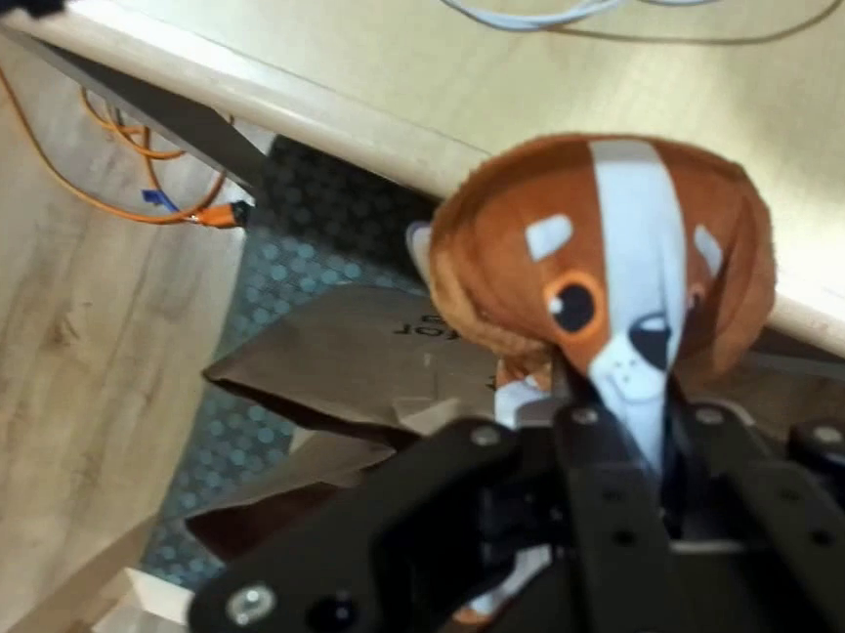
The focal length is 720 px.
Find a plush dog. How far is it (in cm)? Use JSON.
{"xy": [596, 243], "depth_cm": 14.3}
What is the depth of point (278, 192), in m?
0.65
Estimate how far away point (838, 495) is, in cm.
11.5
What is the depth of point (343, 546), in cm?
9.4
